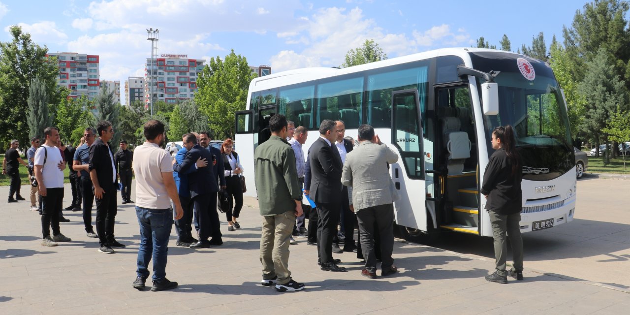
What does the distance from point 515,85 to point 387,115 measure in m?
2.21

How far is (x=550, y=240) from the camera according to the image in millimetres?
8664

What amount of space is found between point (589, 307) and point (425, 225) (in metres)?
3.11

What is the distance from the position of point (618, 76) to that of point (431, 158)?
34.1 meters

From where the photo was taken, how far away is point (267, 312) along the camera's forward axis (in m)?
4.68

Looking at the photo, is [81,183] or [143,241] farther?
[81,183]

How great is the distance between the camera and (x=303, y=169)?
312 inches

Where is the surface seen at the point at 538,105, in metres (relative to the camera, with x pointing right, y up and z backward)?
(3.61, 0.84, -7.71)

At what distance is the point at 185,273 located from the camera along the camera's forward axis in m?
6.20

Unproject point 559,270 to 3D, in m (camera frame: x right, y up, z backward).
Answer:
(3.40, -1.58, -6.63)

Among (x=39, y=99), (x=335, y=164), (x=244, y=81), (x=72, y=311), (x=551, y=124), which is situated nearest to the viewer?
(x=72, y=311)

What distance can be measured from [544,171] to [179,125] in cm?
5524

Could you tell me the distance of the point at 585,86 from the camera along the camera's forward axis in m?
35.5

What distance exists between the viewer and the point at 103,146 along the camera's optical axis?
7371 millimetres

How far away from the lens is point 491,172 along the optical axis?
5.81m

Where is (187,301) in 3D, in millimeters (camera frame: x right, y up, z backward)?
(-1337, -1513, -5000)

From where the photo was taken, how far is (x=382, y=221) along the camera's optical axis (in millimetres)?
5941

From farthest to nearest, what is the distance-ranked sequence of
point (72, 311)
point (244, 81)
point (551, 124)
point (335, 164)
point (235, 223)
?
point (244, 81)
point (235, 223)
point (551, 124)
point (335, 164)
point (72, 311)

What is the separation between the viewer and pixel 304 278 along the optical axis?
19.4 ft

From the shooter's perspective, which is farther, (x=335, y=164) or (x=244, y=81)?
(x=244, y=81)

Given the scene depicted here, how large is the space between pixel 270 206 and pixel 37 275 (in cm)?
332

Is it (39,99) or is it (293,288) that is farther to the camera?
(39,99)

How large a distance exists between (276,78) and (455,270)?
26.2 ft
